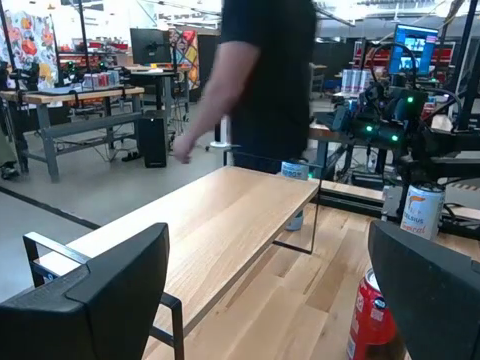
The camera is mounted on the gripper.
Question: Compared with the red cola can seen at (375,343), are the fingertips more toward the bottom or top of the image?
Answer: Top.

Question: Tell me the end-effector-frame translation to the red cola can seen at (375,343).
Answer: Right: 143 millimeters; down: 239 millimeters; forward: 183 millimeters.

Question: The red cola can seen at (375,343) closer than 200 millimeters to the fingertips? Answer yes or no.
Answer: No.

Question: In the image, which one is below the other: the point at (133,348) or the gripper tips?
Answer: The point at (133,348).

